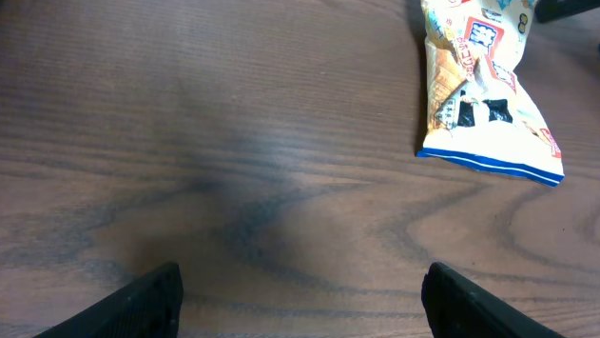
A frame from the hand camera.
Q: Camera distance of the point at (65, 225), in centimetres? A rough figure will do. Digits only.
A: 16
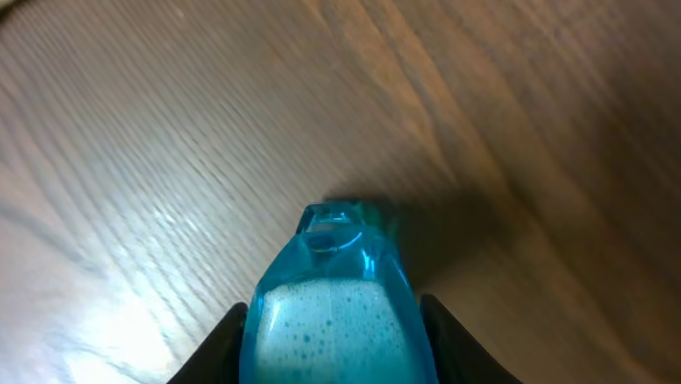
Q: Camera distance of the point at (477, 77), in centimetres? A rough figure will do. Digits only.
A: 19
